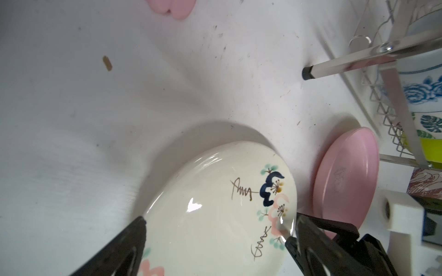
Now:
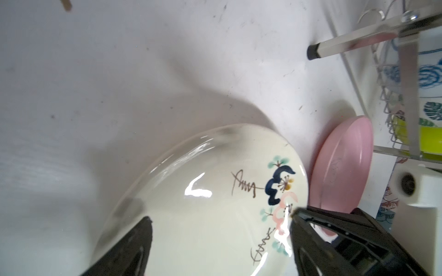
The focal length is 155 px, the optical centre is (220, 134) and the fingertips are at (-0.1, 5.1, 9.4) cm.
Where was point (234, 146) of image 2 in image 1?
[232, 159]
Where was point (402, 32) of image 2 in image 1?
[380, 60]
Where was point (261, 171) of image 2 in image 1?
[255, 178]
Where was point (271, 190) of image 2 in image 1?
[264, 193]
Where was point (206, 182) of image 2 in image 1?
[210, 190]
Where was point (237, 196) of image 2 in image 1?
[236, 200]
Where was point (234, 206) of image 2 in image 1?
[233, 208]
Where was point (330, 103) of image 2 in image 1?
[330, 116]
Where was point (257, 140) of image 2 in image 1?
[250, 152]
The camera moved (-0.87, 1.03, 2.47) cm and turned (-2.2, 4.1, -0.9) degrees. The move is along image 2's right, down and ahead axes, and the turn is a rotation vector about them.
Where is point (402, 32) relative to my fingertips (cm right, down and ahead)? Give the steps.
In image 1: (380, 60)
Lens distortion: small
Without the rotation = (380, 60) rotated by (2.2, -4.1, 0.9) degrees = (362, 60)
Shift in x = 362 - 402 = -40 px
Pixels from centre = 362 - 220 = 142 px
Depth = (focal length * move right - pixels from centre * move ahead) / shift = (155 * (-0.87) - 142 * 2.47) / (-40) = (-134.85 - 350.74) / (-40) = -485.59 / (-40) = 12.1 cm
Right of the camera: about 14.3 cm
Down from the camera: about -7.4 cm
Offset = (right, down, depth) - fingertips = (14.3, -7.4, 12.1) - (-0.1, 5.1, 9.4) = (14.4, -12.5, 2.7) cm
Between the fingers? no
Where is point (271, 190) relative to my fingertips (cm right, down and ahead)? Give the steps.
In image 1: (264, 193)
Lens distortion: small, but non-square pixels can throw off triangulation
Depth: about 16.4 cm
Right of the camera: about 5.4 cm
Down from the camera: about 5.5 cm
Offset = (right, down, depth) - fingertips = (5.4, 5.5, 16.4) - (-0.1, 5.1, 9.4) = (5.5, 0.4, 7.0) cm
Between the fingers? no
